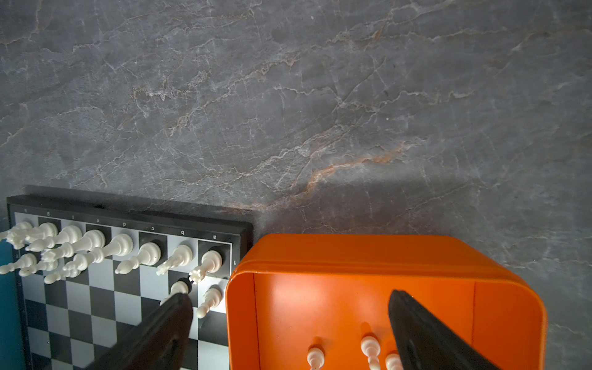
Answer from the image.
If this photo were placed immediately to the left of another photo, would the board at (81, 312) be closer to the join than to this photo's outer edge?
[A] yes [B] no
[B] no
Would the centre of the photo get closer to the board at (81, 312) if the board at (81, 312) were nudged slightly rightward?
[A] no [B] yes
[B] yes
